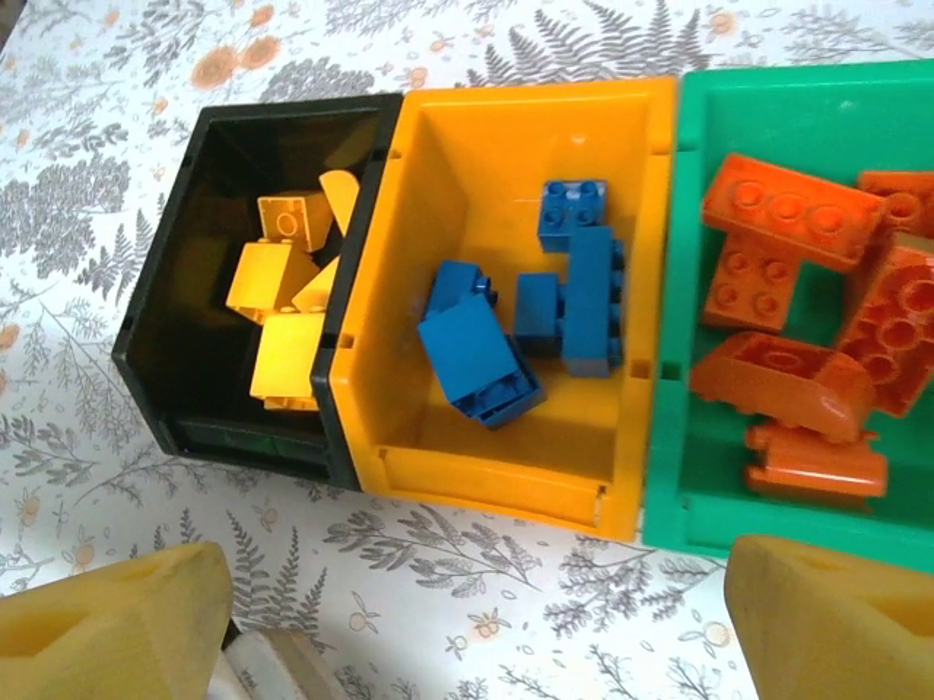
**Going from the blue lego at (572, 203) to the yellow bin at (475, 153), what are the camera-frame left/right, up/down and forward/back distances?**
48 mm left, 24 mm up and 3 mm back.

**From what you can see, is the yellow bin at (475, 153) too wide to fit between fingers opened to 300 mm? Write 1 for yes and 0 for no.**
0

